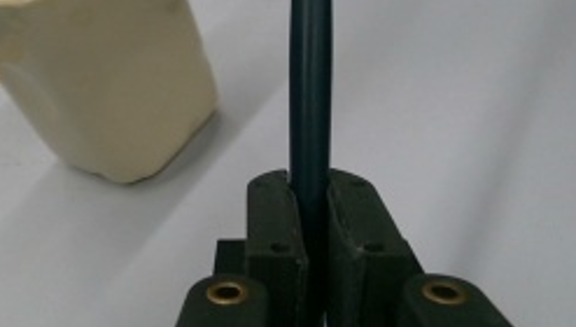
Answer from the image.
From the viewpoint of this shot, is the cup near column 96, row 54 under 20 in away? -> yes
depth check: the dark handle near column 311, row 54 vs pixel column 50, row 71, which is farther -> pixel column 50, row 71
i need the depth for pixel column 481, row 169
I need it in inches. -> 8.9
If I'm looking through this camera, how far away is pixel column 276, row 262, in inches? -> 2.9
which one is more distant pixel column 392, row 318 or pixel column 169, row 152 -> pixel column 169, row 152
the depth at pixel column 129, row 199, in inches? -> 9.9
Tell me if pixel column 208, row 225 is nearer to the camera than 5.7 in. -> no
